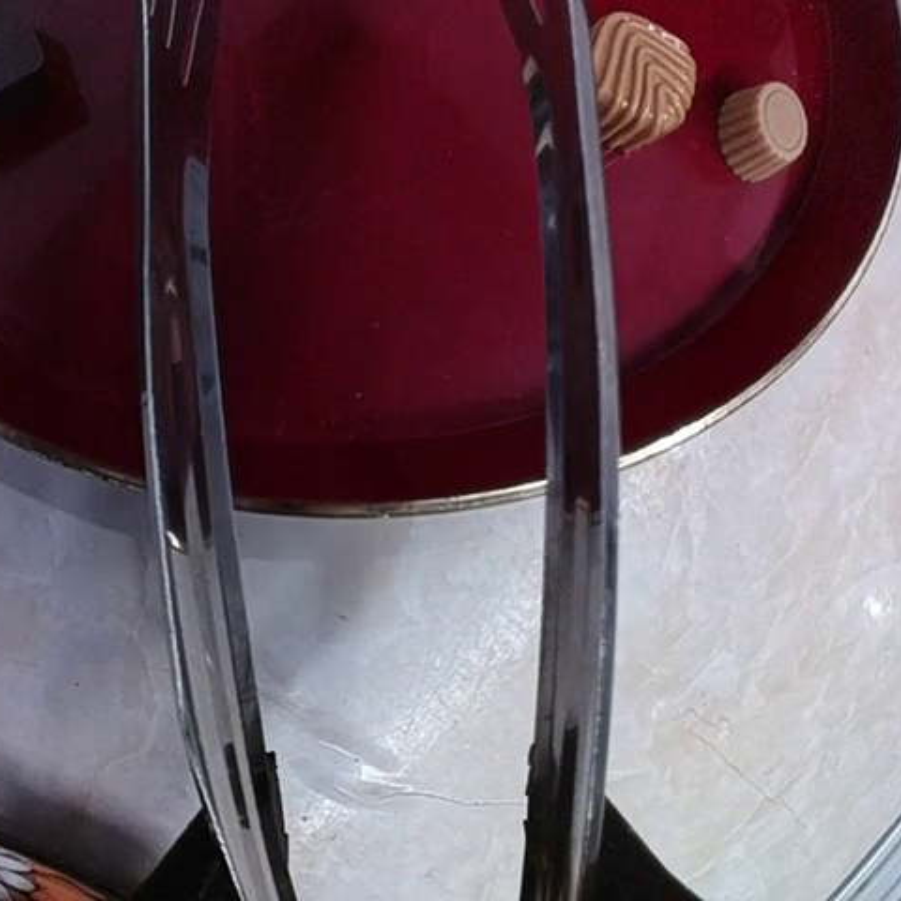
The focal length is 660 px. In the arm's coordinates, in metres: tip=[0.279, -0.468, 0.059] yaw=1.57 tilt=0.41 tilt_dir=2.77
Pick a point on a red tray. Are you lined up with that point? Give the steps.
Red tray: at (376, 235)
Spot straight below the gripper: (368, 666)
Error right in the picture: about 0.003 m
Error up in the picture: about 0.091 m
Picture right, in the arm's axes = (cos(yaw), sin(yaw)) = (cos(1.57), sin(1.57)) = (0.001, 1.000)
Picture up, in the arm's axes = (-sin(yaw), cos(yaw)) = (-1.000, 0.001)
Move = error right * picture right + error up * picture up = 0.003 * (0.001, 1.000) + 0.091 * (-1.000, 0.001) = (-0.091, 0.003) m
Target = tip + move = (0.279, -0.468) + (-0.091, 0.003) = (0.188, -0.465) m
Distance to move = sqrt((-0.091)^2 + 0.003^2) = 0.091 m
Lined up (within 0.02 m)? 0.091 >= 0.02, so no
